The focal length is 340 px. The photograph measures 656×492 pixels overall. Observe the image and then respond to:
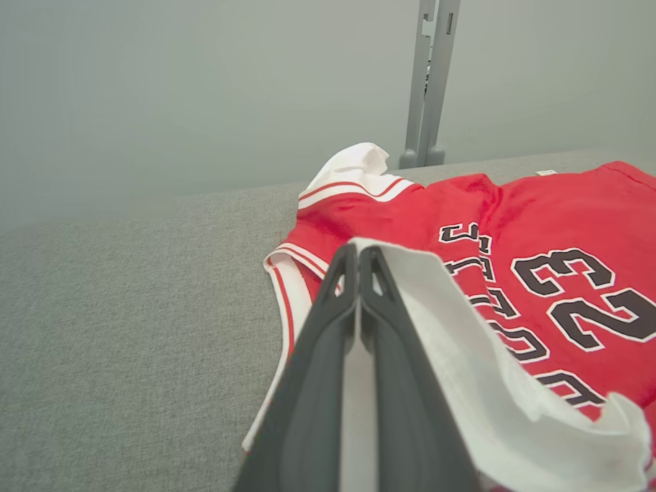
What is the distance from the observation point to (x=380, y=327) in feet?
0.244

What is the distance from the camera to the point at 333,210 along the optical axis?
28.8 centimetres

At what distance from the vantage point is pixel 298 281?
265 millimetres

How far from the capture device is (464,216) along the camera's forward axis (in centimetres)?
28.0

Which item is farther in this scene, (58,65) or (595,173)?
(58,65)

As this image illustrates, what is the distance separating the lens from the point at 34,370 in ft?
0.738

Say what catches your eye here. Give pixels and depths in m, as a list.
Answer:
- grey post [434,83]: 0.655 m

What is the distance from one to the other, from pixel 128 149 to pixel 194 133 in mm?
123

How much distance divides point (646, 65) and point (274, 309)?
101.5 centimetres

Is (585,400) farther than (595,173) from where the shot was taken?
No

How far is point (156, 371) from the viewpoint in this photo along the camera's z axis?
219 millimetres

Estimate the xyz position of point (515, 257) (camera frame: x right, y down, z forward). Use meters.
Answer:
(0.158, 0.010, 0.272)

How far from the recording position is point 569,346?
0.211 metres

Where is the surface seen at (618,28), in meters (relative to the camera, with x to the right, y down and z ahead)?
(0.619, -0.465, 0.635)

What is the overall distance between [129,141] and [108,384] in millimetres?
540

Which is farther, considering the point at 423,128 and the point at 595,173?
the point at 423,128

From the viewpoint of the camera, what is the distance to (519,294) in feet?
0.802

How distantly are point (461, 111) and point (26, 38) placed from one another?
30.65 inches
